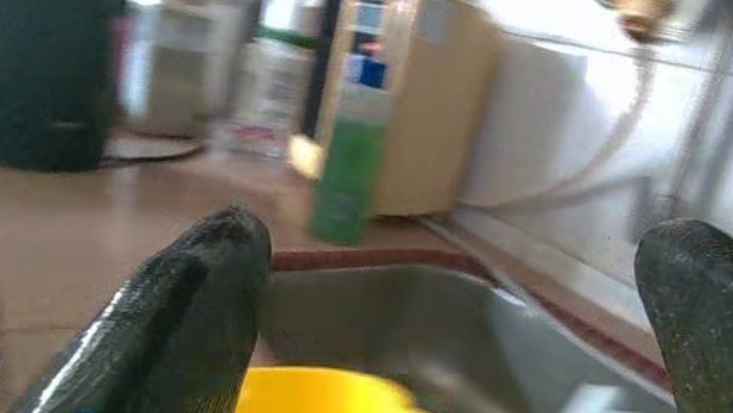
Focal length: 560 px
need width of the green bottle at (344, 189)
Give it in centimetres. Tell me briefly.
I'd say 5.0 cm.

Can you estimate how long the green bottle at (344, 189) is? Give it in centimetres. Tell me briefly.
It's about 19.4 cm long.

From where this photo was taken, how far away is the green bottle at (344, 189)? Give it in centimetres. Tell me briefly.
Estimated at 58.5 cm.

